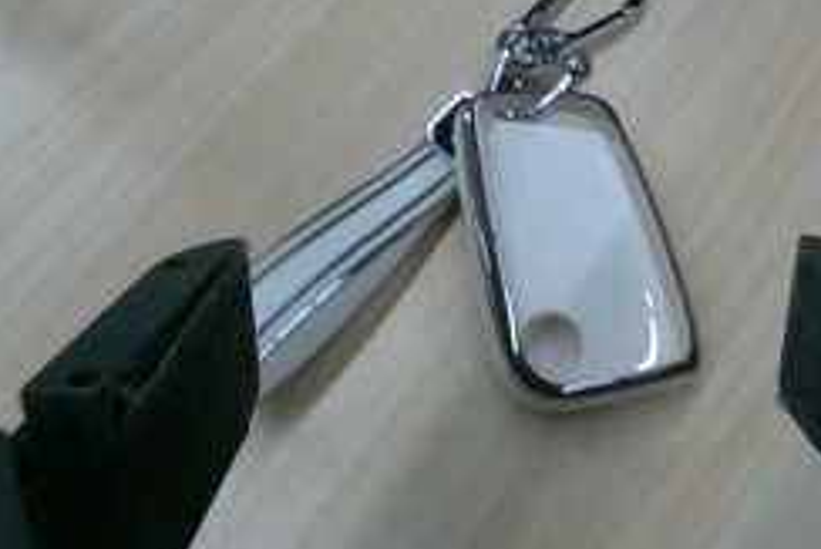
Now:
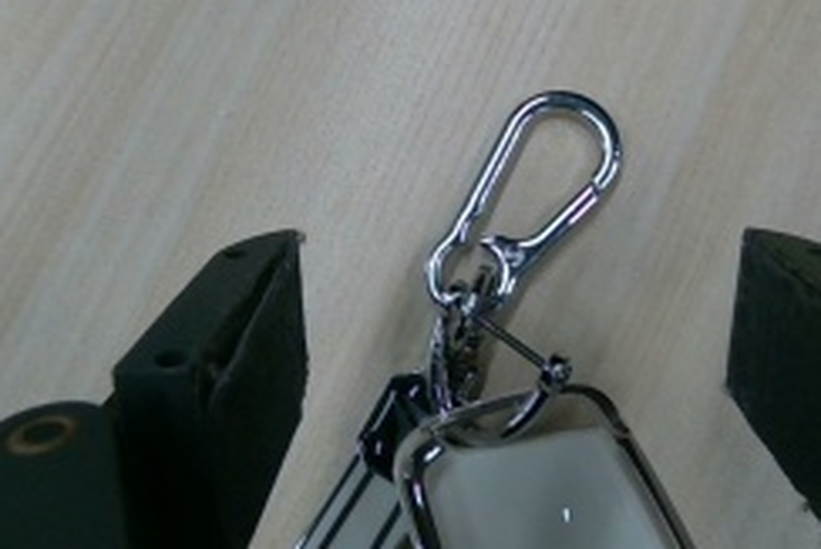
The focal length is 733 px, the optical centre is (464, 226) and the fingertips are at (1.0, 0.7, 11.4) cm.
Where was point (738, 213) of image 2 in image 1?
[725, 50]
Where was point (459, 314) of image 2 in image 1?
[517, 57]
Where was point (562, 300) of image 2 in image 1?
[590, 79]
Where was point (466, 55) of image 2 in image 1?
out of view
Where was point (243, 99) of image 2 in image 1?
out of view
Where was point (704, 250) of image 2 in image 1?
[696, 69]
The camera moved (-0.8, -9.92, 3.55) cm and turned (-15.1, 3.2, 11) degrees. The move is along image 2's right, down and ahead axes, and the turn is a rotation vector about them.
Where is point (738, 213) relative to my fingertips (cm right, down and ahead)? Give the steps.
In image 1: (725, 50)
Lens distortion: small
With the camera's turn undone = (725, 50) rotated by (15.1, -3.2, -11) degrees = (645, -217)
Disparity in y = -217 - 213 = -430 px
Pixels from centre = -217 - 226 = -443 px
Depth = (focal length · move down - pixels from centre · move ahead) / disparity = (733 · (-9.92) - (-443) · 3.55) / (-430) = (-7271.36 - (-1572.65)) / (-430) = -5698.71 / (-430) = 13.3 cm
Right of the camera = (x - centre x) · depth / focal length = (738 - 464) · 13.3 / 733 = 5.0 cm
Down from the camera = (y - centre y) · depth / focal length = (213 - 226) · 13.3 / 733 = -0.2 cm
Offset = (right, down, depth) - fingertips = (5.0, -0.2, 13.3) - (1.0, 0.7, 11.4) = (4.0, -0.9, 1.9) cm
Between the fingers? no
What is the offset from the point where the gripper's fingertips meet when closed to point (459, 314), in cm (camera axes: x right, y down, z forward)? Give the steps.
In image 1: (517, 57)
Lens distortion: small
With the camera's turn undone = (517, 57) rotated by (15.1, -3.2, -11) degrees = (423, -168)
Disparity in y = -168 - 314 = -482 px
Pixels from centre = -168 - 226 = -394 px
Depth = (focal length · move down - pixels from centre · move ahead) / disparity = (733 · (-9.92) - (-394) · 3.55) / (-482) = (-7271.36 - (-1398.7)) / (-482) = -5872.66 / (-482) = 12.2 cm
Right of the camera = (x - centre x) · depth / focal length = (459 - 464) · 12.2 / 733 = -0.1 cm
Down from the camera = (y - centre y) · depth / focal length = (314 - 226) · 12.2 / 733 = 1.5 cm
Offset = (right, down, depth) - fingertips = (-0.1, 1.5, 12.2) - (1.0, 0.7, 11.4) = (-1.1, 0.8, 0.8) cm
Between the fingers? maybe
